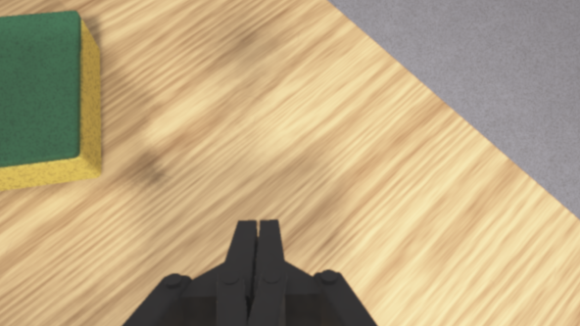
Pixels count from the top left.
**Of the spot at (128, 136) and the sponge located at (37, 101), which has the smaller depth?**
the sponge located at (37, 101)

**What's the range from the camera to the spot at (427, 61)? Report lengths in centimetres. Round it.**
approximately 113cm

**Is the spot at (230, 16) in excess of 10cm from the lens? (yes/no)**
yes

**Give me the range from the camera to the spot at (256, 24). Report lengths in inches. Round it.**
approximately 11in

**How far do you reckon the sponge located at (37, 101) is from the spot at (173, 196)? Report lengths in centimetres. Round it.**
approximately 8cm

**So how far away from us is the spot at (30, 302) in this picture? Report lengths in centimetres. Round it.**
approximately 21cm

